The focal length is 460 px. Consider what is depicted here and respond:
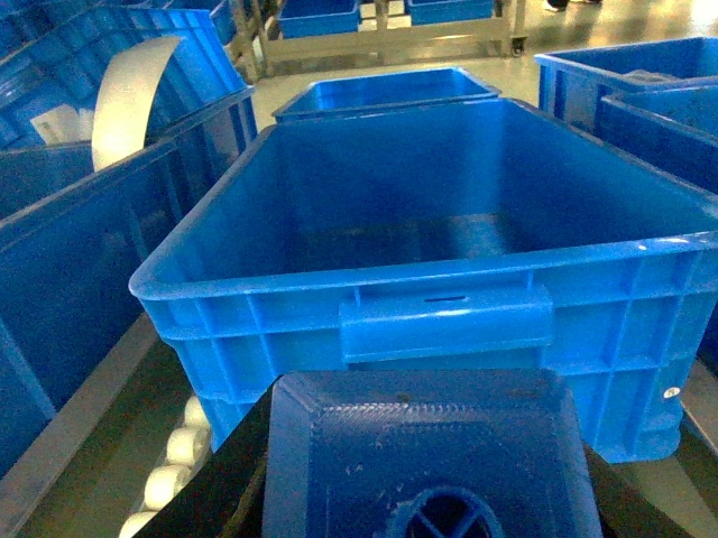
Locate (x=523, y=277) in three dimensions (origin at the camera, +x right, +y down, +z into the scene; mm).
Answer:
(73, -2, 214)

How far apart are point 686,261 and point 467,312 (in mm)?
107

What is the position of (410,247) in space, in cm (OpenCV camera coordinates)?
(5.4, -4.4, 59.4)

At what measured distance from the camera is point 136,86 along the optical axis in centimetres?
53.9

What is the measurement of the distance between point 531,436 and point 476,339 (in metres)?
0.159

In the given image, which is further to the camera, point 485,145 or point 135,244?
point 485,145

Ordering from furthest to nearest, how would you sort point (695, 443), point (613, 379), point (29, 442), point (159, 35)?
point (159, 35) → point (29, 442) → point (695, 443) → point (613, 379)

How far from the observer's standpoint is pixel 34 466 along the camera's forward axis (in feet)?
1.050

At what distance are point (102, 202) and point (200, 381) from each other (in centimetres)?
28.4

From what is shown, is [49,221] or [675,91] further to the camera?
[675,91]

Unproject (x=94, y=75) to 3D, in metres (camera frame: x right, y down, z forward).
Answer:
(-0.367, -0.276, 0.602)

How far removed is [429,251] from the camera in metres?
0.580

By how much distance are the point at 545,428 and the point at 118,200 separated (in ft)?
1.678

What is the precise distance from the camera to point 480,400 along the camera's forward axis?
0.209 feet

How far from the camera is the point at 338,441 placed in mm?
61

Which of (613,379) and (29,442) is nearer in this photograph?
(613,379)

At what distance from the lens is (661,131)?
1.358 ft

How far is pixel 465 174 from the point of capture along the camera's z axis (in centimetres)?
61.4

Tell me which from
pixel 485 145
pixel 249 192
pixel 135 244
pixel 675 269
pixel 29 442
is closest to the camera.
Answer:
pixel 675 269

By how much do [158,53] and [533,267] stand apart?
0.531 meters

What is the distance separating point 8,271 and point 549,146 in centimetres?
47.8

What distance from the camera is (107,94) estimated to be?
1.826 ft

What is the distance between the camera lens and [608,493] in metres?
0.061
